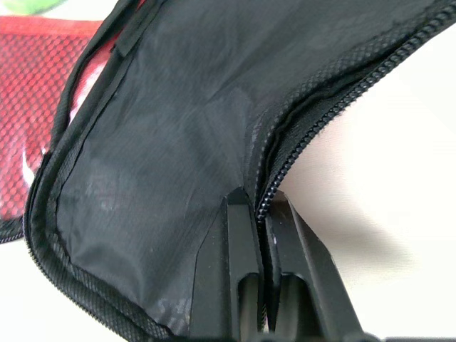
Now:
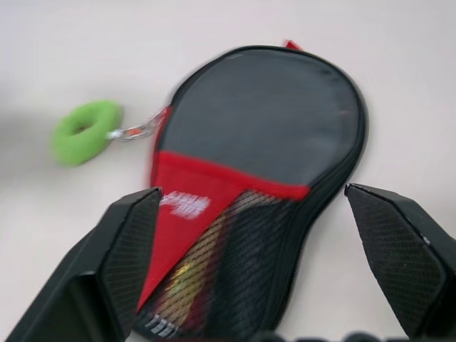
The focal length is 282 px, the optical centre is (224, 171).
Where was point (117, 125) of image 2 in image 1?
out of view
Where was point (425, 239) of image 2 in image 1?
on the gripper
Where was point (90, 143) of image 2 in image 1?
out of view
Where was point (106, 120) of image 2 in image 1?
out of view
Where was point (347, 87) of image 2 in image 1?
out of view
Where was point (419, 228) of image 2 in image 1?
on the gripper
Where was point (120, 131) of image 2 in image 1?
out of view
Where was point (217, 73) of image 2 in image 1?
out of view
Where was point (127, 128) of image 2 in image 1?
out of view
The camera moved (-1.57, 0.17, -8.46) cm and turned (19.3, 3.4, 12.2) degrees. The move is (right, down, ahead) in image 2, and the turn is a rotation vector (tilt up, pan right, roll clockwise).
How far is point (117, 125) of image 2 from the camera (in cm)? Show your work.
Match in image 1: out of view, so can't triangulate
Estimated depth ≈ 27.7 cm
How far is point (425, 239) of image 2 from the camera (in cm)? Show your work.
Match in image 1: it moves with the camera, so can't triangulate
Estimated depth ≈ 6.5 cm
